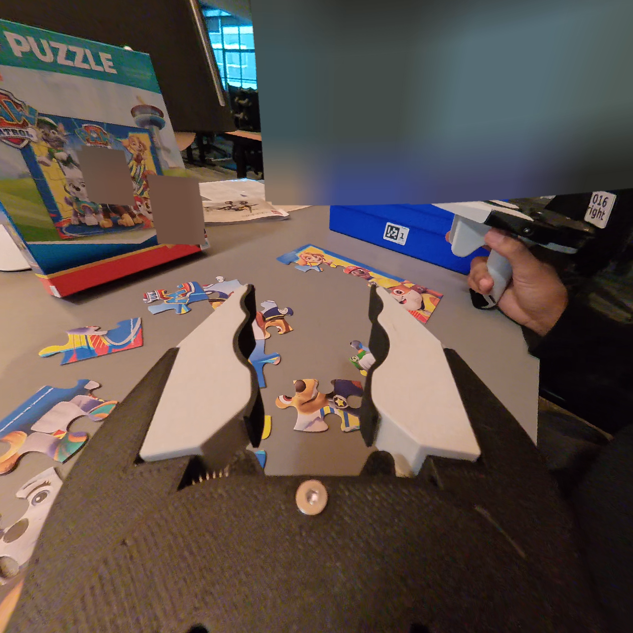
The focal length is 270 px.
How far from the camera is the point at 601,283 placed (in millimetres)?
1929

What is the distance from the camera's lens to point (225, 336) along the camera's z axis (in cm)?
9.7

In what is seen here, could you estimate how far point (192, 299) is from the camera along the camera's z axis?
30.0 cm

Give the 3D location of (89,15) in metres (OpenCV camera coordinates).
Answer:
(-0.251, -0.333, 0.294)

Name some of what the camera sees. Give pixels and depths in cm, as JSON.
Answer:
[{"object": "grey table", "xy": [325, 328], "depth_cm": 28.6}]

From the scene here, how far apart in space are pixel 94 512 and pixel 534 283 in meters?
0.360

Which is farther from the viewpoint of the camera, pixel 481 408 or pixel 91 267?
pixel 91 267

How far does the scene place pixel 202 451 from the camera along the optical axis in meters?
0.062

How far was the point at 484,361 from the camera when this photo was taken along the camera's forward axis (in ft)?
0.885

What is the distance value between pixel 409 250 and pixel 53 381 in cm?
47.4

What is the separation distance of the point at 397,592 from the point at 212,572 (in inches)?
1.12

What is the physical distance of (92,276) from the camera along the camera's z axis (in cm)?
27.8

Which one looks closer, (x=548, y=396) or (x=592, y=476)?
(x=592, y=476)

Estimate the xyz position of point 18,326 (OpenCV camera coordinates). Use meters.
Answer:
(-0.271, 0.009, 0.242)

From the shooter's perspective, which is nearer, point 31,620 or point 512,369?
point 31,620

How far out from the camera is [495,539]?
0.148 feet

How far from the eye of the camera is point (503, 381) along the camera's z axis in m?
0.251

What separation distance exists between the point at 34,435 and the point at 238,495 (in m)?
0.208
